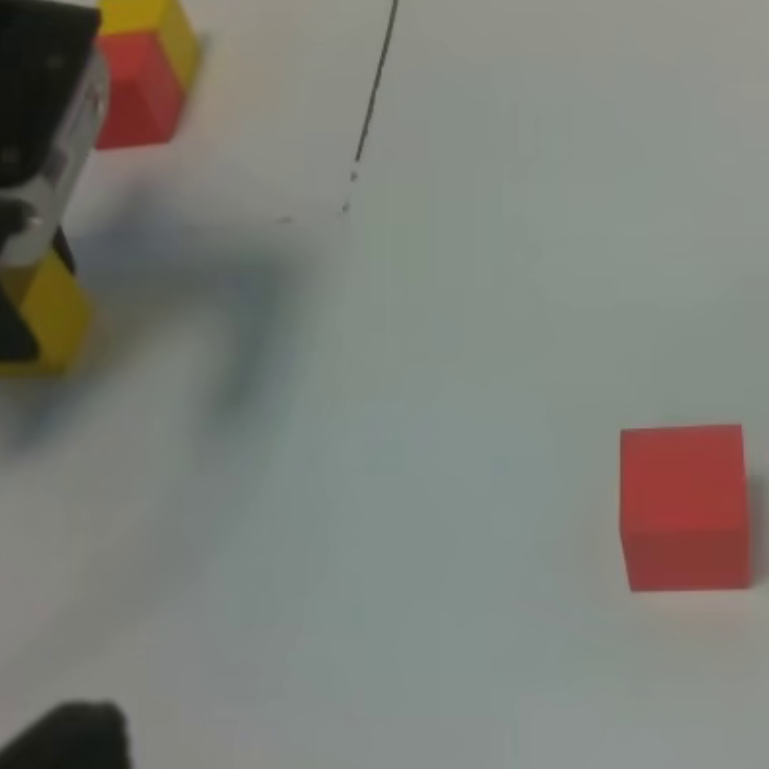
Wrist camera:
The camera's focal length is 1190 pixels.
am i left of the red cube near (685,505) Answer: yes
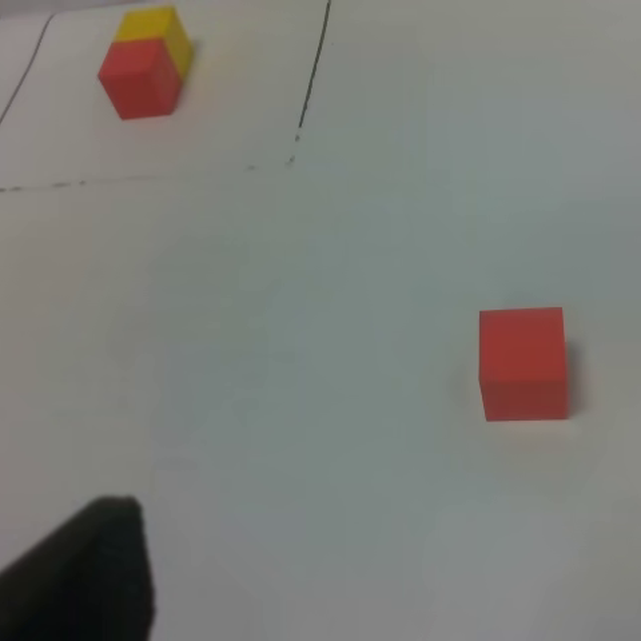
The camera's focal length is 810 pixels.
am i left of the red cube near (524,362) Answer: yes
